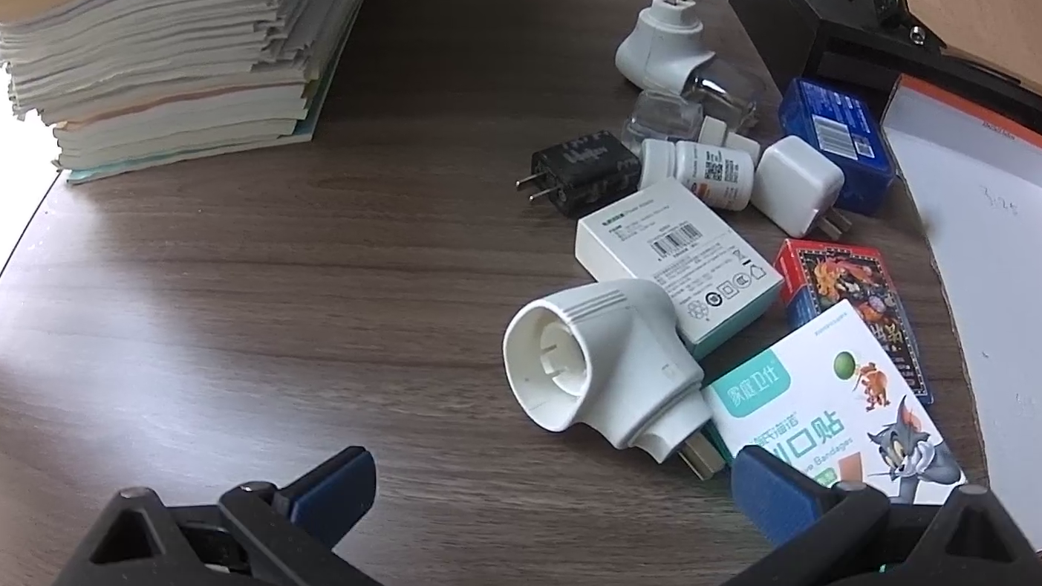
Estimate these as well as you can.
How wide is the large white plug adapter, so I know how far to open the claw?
My estimate is 6.3 centimeters.
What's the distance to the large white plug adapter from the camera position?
It's about 17.6 centimeters away.
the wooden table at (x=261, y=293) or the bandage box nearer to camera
The bandage box, by the look of it.
